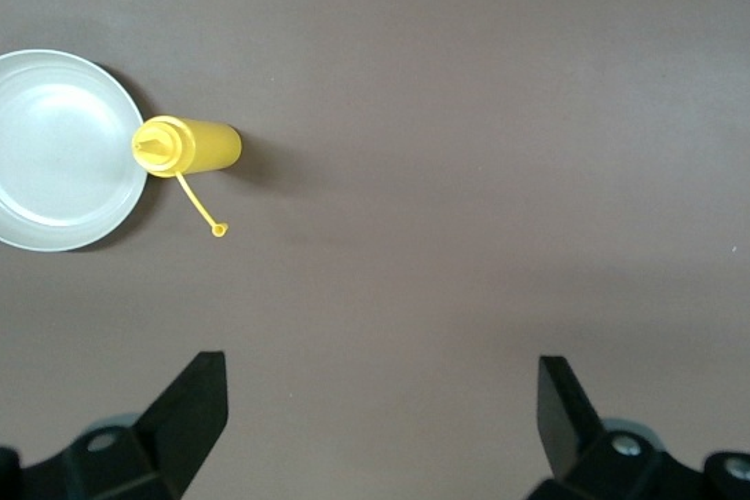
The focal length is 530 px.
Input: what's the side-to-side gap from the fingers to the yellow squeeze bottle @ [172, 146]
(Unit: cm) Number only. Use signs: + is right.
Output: -17.6
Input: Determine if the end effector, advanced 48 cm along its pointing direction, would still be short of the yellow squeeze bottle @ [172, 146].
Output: no
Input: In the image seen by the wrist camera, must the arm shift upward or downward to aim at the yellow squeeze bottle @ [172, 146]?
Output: up
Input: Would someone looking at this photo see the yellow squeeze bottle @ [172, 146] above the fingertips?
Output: yes
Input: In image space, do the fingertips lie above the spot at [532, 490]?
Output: yes
